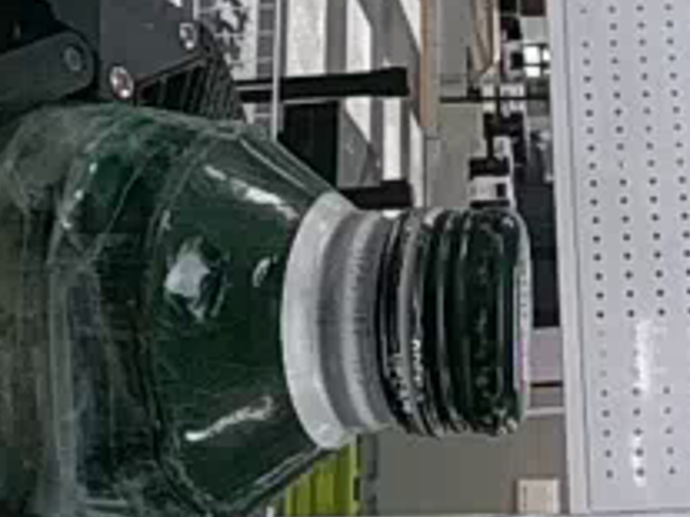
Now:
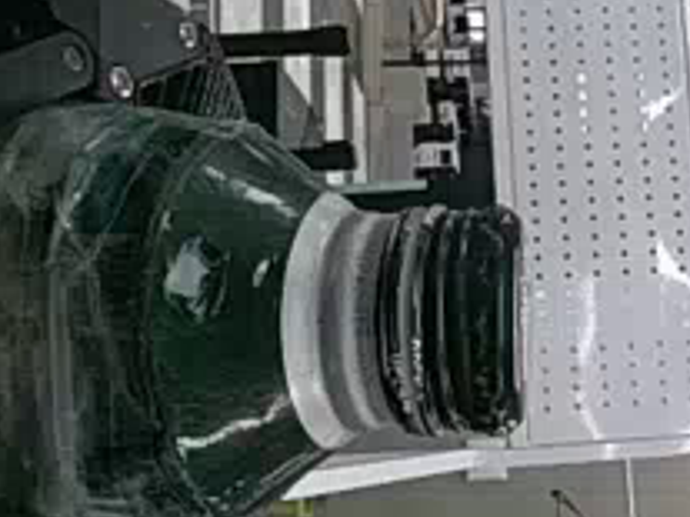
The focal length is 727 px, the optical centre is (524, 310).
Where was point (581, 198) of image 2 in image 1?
[645, 234]
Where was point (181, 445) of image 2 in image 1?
moved
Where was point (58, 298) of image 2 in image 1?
moved
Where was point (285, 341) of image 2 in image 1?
moved
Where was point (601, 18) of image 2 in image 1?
[667, 50]
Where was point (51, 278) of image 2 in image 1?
moved
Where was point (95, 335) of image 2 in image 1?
moved
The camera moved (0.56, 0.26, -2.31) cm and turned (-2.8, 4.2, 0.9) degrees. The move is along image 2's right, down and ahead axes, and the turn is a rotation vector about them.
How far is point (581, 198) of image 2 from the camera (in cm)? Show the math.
Same point in image 1: (645, 234)
Lens distortion: small
Without the rotation = (645, 234) rotated by (2.8, -4.2, -0.9) degrees = (590, 197)
Shift in x = 590 - 581 = 9 px, too small to triangulate
Depth by eye: about 61.6 cm
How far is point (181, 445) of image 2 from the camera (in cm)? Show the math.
Same point in image 1: it moved, so can't triangulate
Depth by eye: about 10.0 cm
